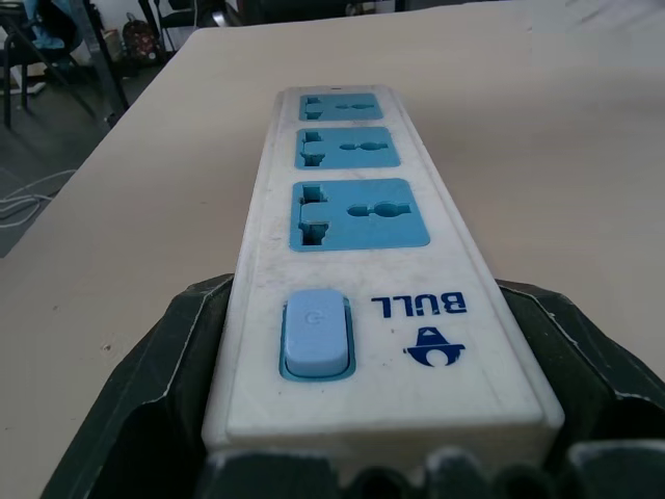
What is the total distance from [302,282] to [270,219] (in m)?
0.025

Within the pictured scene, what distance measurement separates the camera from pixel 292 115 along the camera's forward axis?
0.153 metres

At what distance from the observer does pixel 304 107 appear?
15.7 centimetres

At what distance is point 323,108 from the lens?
156 millimetres

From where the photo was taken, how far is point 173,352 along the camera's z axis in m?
0.062

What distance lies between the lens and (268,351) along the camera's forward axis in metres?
0.068

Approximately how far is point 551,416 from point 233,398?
4.8 cm

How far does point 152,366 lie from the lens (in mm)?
60

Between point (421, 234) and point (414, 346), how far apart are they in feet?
0.105

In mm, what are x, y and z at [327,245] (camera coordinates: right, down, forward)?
(0, -1, 90)

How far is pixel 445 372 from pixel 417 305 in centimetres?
1.4

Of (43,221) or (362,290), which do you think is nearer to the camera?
(362,290)

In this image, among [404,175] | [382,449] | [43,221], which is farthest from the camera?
[43,221]

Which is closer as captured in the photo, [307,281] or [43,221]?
[307,281]

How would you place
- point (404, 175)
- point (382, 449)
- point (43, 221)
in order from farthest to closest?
point (43, 221) → point (404, 175) → point (382, 449)

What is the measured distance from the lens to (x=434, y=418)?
60mm

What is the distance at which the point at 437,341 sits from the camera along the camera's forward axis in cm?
6.9

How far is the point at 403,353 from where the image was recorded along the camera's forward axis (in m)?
0.068

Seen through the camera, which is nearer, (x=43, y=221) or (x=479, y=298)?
(x=479, y=298)

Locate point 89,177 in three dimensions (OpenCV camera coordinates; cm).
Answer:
(-13.4, -4.0, 22.9)

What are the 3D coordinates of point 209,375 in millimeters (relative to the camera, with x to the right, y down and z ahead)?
(-20, 21, 68)

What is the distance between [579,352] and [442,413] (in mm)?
23
